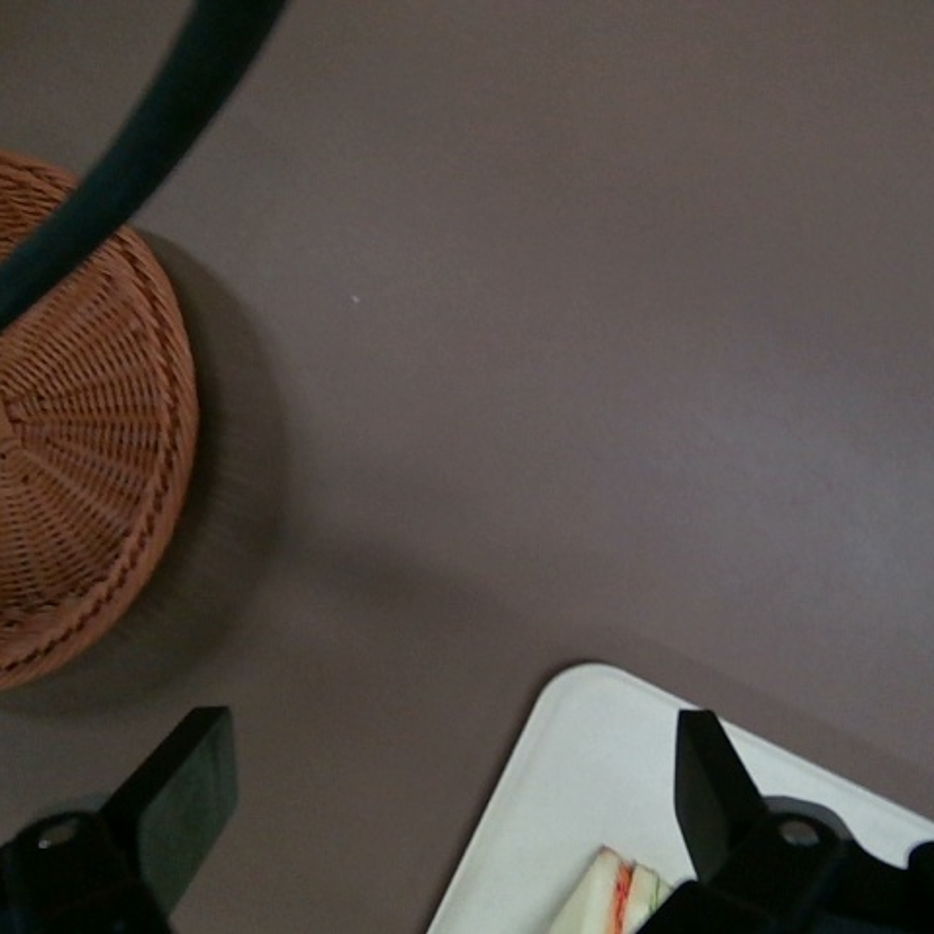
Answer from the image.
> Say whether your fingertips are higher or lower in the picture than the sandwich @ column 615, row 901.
higher
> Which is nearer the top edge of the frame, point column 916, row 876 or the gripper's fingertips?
the gripper's fingertips
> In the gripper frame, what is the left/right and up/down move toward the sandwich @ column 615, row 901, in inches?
right by 2.6, then down by 8.3
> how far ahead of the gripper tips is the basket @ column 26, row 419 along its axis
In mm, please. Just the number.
280
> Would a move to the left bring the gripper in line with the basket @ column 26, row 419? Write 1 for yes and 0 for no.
1
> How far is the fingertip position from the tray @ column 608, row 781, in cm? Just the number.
27.1
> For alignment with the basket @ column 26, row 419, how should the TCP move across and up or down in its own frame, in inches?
left by 10.6, then up by 1.6
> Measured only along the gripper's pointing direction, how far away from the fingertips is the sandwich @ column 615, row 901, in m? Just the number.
0.203
